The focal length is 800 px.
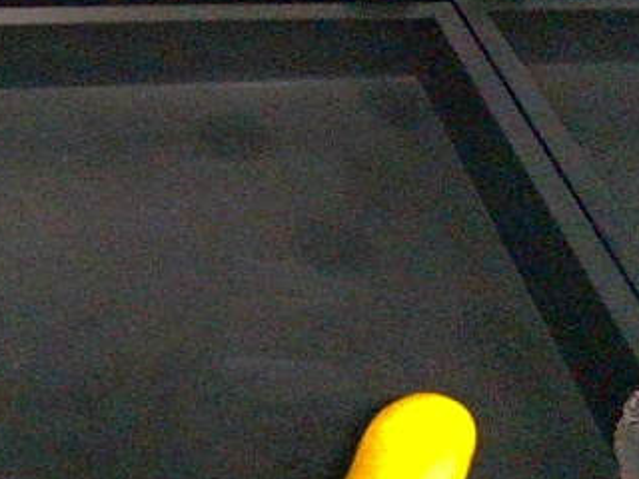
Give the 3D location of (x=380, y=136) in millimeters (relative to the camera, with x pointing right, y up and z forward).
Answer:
(53, 92, 726)

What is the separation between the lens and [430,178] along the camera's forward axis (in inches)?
27.66

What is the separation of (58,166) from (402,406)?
333 mm

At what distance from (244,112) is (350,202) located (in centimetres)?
13.4

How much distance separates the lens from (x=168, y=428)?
501mm

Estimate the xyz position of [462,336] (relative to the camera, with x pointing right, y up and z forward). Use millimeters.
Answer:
(102, -70, 595)

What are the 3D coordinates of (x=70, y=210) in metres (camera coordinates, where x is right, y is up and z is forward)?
(-0.193, 0.023, 0.602)

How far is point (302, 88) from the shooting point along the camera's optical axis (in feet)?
2.462

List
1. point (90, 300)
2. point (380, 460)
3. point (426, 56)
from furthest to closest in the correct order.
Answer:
point (426, 56) → point (90, 300) → point (380, 460)

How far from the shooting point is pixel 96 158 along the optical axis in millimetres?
643

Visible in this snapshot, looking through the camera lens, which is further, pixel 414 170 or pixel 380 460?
pixel 414 170

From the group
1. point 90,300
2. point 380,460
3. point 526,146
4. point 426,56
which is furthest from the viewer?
point 426,56

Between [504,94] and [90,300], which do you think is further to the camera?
[504,94]

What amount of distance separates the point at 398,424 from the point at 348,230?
19.7 centimetres

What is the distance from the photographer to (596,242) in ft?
1.991

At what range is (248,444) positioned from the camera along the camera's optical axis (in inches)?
19.88

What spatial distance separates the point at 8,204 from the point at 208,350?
0.201 meters

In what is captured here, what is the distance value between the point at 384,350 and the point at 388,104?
0.277 meters

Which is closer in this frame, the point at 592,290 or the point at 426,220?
the point at 592,290

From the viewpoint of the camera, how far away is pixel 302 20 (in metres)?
0.721

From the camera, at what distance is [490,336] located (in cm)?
60.0

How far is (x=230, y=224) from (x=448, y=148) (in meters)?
0.225

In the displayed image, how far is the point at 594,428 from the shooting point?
1.855 ft
